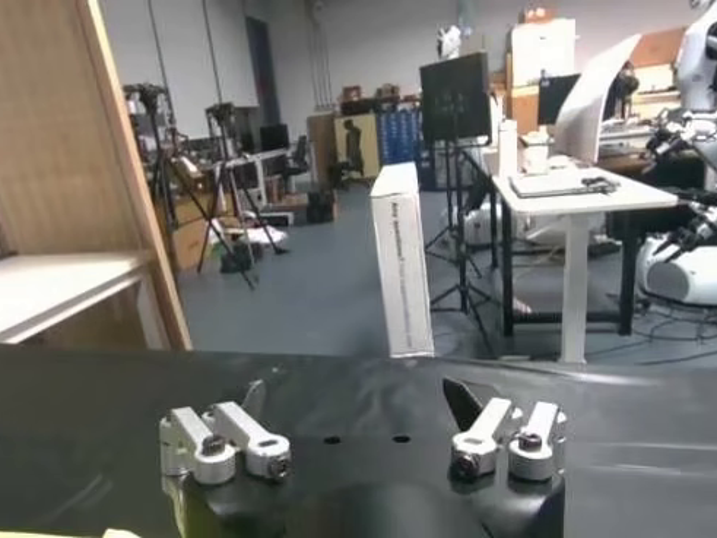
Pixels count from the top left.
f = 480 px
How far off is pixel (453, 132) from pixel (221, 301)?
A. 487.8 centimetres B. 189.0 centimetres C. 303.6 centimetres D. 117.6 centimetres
B.
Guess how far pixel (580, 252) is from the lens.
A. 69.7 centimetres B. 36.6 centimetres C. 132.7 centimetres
C.
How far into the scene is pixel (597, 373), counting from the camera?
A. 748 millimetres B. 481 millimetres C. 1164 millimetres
B.
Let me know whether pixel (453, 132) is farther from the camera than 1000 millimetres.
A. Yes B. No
A.
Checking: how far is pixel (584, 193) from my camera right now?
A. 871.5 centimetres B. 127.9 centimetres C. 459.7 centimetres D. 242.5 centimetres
B.
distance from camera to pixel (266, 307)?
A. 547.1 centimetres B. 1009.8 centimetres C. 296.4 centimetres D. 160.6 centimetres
C.
